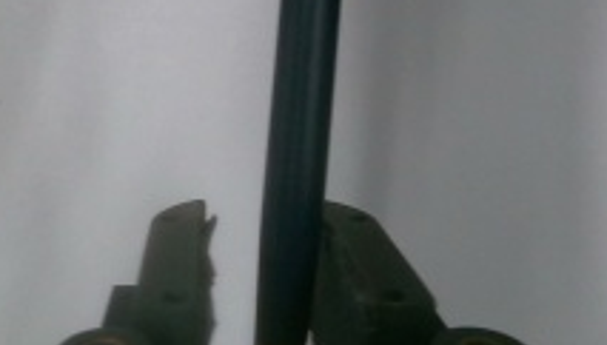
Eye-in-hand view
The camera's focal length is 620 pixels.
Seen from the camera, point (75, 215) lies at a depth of sixteen centimetres.
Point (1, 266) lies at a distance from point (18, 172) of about three centimetres.
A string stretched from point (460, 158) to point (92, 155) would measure ten centimetres.
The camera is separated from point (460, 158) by eighteen centimetres.
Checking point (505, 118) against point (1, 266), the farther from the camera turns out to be point (505, 118).
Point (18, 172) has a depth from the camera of sixteen centimetres.
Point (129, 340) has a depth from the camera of seven centimetres.
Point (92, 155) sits seventeen centimetres from the camera.
